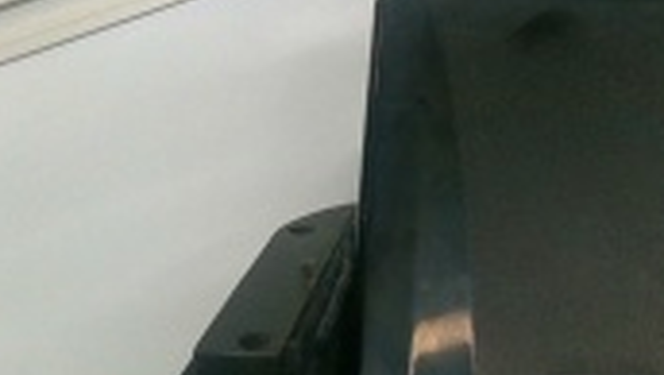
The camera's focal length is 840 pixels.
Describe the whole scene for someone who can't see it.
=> A blurry close-up shows a smooth, pale surface filling much of the left side, with a thin dark line and a beige strip at the top left corner. A large dark panel takes up the right side, with a small tan patch of light near its bottom. Beside the panel, at the lower middle, is a dark, angular part with round holes in it.
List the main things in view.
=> A pale flat surface, a dark part with two round holes, and a large dark panel
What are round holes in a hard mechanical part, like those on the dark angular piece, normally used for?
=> Usually for holding screws or bolts
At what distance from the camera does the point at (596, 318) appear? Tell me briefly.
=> Around 7.6 centimetres.
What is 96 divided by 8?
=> 12
